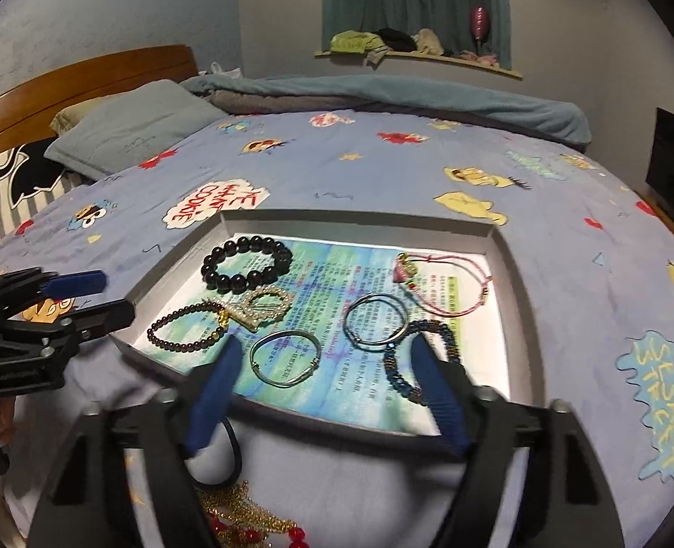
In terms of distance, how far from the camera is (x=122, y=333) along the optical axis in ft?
0.578

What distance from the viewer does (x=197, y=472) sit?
11.3 cm

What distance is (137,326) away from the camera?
0.630 feet

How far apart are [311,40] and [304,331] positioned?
2.339 meters

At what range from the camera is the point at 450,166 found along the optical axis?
1.503 ft

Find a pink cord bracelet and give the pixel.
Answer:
(446, 279)

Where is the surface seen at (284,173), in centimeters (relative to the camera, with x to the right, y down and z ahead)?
(-8.9, -17.3, 45.4)

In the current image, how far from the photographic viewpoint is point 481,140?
63.8 centimetres

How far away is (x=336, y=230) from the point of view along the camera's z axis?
27.3cm

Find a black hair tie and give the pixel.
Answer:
[232, 453]

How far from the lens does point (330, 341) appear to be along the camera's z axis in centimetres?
18.9

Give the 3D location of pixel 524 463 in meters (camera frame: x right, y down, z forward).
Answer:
(0.105, 0.105, 0.102)

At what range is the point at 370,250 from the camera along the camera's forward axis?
0.871 feet

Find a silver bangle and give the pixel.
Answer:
[286, 357]

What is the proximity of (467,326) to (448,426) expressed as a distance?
128mm

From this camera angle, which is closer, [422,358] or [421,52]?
[422,358]

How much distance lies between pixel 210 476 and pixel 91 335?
0.100 metres

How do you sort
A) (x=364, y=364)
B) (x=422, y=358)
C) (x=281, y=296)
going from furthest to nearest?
(x=281, y=296) > (x=364, y=364) > (x=422, y=358)

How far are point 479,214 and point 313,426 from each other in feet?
1.002

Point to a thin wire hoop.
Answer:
[375,321]

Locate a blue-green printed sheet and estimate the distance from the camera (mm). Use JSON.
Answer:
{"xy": [327, 265], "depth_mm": 253}

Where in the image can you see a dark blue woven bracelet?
(393, 367)

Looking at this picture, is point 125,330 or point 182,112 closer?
point 125,330
